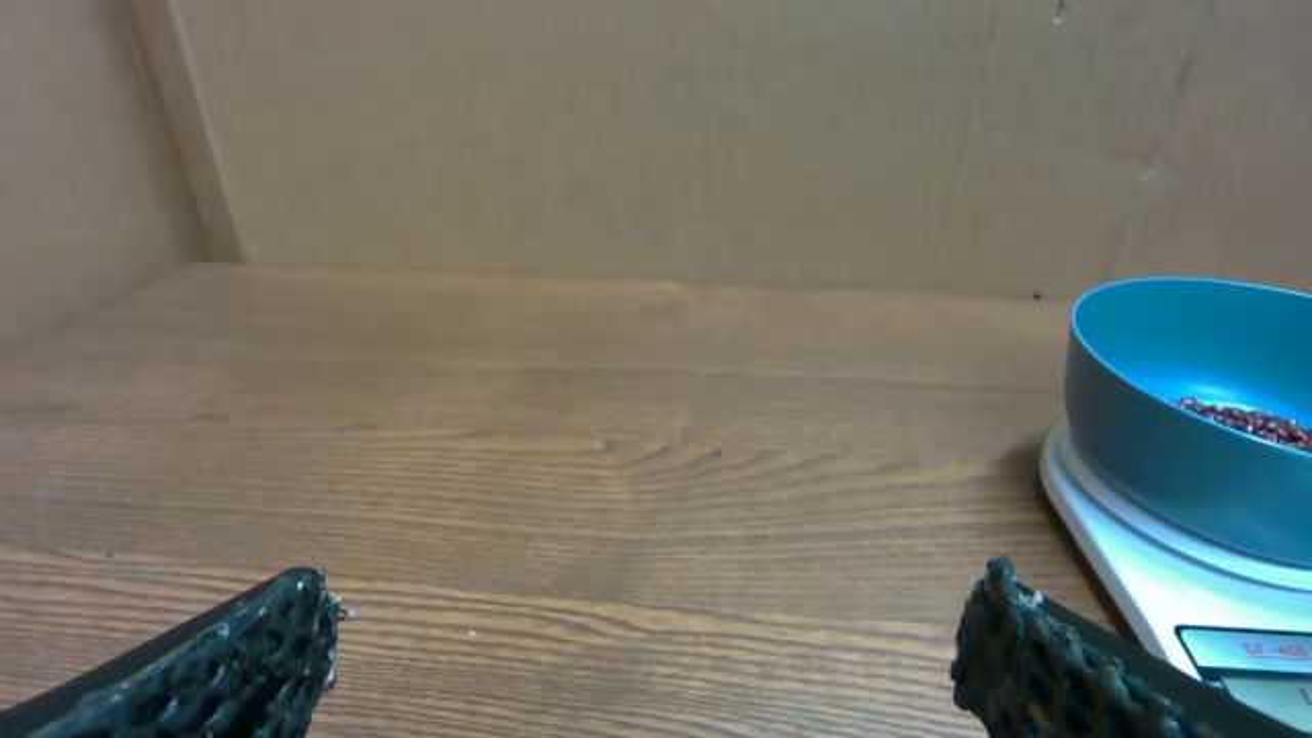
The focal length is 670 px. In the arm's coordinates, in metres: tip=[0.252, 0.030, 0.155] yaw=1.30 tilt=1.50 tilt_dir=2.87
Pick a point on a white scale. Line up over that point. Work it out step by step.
White scale: at (1214, 605)
Where the gripper would land: below the image
Gap right in the image ≈ 0.230 m
Gap up in the image ≈ 0.122 m
Image right, in the arm's axes = (cos(yaw), sin(yaw)) = (cos(1.30), sin(1.30)) = (0.267, 0.964)
Image up, in the arm's axes = (-sin(yaw), cos(yaw)) = (-0.964, 0.267)
Move = gap right × image right + gap up × image up = 0.230 × (0.267, 0.964) + 0.122 × (-0.964, 0.267) = (-0.056, 0.254) m
New position = tip + move = (0.252, 0.030) + (-0.056, 0.254) = (0.196, 0.284) m
Length of the move = √((-0.056)² + 0.254²) = 0.260 m
Lined up to begin with (within 0.02 m)? 0.260 ≥ 0.02, so no
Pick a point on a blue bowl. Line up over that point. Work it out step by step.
Blue bowl: at (1204, 339)
Where the gripper would land: below the image
Gap right in the image ≈ 0.298 m
Gap up in the image ≈ 0.255 m
Image right, in the arm's axes = (cos(yaw), sin(yaw)) = (cos(1.30), sin(1.30)) = (0.267, 0.964)
Image up, in the arm's axes = (-sin(yaw), cos(yaw)) = (-0.964, 0.267)
Move = gap right × image right + gap up × image up = 0.298 × (0.267, 0.964) + 0.255 × (-0.964, 0.267) = (-0.166, 0.355) m
New position = tip + move = (0.252, 0.030) + (-0.166, 0.355) = (0.086, 0.385) m
Length of the move = √((-0.166)² + 0.355²) = 0.392 m
Lined up to begin with (within 0.02 m)? 0.392 ≥ 0.02, so no
